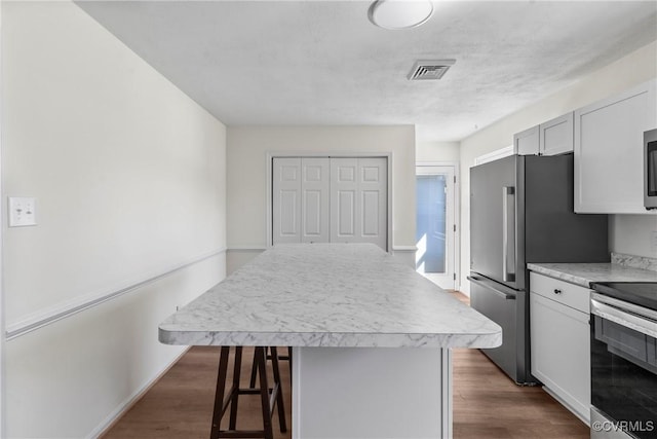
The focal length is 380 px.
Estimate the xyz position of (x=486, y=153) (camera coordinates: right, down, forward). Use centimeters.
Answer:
(205, -86, 491)

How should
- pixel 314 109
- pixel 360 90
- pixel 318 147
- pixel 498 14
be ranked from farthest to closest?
pixel 318 147
pixel 314 109
pixel 360 90
pixel 498 14

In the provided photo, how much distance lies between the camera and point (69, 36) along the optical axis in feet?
6.32

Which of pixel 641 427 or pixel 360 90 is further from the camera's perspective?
pixel 360 90

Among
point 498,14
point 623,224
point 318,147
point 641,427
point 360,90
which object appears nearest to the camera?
point 641,427

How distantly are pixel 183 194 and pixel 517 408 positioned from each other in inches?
124

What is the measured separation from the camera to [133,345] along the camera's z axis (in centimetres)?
260

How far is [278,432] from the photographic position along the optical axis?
2219mm

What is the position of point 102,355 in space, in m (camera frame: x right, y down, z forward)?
(-1.33, 0.80, 2.22)

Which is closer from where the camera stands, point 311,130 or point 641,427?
point 641,427

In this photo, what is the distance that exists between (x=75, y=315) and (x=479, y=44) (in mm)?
2832

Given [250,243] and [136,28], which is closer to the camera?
[136,28]

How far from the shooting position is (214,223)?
4402 millimetres

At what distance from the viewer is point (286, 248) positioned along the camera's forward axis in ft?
9.91

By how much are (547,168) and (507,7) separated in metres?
1.29

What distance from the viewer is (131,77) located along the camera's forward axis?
2549 mm

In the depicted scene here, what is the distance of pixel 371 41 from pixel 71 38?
1.66 metres

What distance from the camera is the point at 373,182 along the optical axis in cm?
488

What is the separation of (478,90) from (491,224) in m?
1.20

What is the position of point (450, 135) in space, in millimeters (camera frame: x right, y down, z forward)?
(1728, -1196, 5359)

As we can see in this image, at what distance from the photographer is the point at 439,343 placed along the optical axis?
910mm

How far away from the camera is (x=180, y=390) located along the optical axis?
2.78 meters

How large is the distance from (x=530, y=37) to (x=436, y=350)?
2119mm
